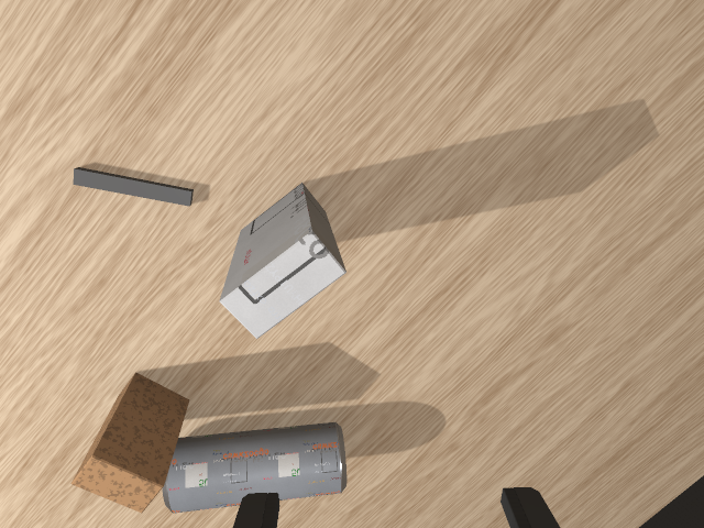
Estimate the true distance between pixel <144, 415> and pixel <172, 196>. approx. 15.3 cm
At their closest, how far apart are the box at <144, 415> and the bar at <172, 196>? approx. 13.7 cm
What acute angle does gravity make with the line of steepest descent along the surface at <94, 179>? approx. 89°
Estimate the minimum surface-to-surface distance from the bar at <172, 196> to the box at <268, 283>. approx. 3.6 cm
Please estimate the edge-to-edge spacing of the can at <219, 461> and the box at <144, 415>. approx. 0.5 cm
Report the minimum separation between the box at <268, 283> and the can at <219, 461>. approx. 13.7 cm
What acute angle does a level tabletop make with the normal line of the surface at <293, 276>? approx. 90°
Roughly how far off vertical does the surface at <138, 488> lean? approx. 90°
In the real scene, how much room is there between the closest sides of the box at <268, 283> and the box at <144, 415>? approx. 13.2 cm
